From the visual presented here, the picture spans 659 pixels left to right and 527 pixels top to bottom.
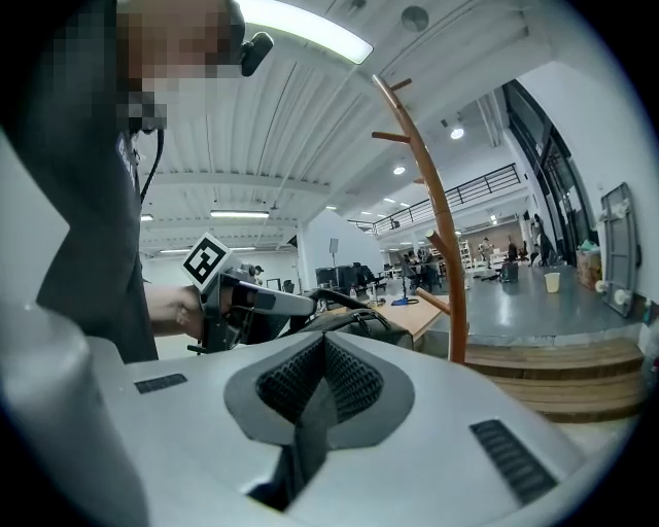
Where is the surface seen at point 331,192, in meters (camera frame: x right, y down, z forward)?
(0.044, -1.299, 2.894)

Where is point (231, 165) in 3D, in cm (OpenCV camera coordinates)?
(-140.9, -136.4, 182.7)

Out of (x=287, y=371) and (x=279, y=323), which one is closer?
(x=287, y=371)

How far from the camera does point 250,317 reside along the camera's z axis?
7.78 inches

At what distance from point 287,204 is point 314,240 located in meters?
1.270

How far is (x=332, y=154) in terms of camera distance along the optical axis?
2.096m

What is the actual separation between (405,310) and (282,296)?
4.203 feet

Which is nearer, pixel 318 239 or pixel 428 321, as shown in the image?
pixel 428 321

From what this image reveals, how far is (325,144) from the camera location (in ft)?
6.126

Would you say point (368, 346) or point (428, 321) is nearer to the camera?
point (368, 346)

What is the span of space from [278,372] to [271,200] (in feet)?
11.535

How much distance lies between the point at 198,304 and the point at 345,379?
19.6cm

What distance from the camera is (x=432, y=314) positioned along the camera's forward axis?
3.123ft

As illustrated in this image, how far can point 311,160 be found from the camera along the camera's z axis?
2135mm

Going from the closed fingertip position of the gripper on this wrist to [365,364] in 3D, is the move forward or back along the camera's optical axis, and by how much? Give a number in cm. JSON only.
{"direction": "back", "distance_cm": 3.8}

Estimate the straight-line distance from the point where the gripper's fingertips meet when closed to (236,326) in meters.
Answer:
0.148

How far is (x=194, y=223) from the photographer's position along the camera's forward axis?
10.064 ft

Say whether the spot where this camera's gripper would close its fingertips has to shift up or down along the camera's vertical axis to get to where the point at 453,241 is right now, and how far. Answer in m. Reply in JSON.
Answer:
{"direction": "up", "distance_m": 0.088}

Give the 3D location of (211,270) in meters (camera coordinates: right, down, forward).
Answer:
(-0.147, 0.013, 0.168)

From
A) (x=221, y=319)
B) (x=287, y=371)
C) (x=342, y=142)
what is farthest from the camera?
(x=342, y=142)

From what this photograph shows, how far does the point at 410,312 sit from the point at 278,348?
1.292 meters

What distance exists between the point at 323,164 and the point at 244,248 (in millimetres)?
3632

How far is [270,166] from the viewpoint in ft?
6.829

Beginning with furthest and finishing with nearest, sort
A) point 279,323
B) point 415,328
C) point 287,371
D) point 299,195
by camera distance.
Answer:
point 299,195
point 415,328
point 279,323
point 287,371

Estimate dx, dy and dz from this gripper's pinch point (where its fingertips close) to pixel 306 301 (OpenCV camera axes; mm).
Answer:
(-23, 2, 96)

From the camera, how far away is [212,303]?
159 mm

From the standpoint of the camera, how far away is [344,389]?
0.263ft
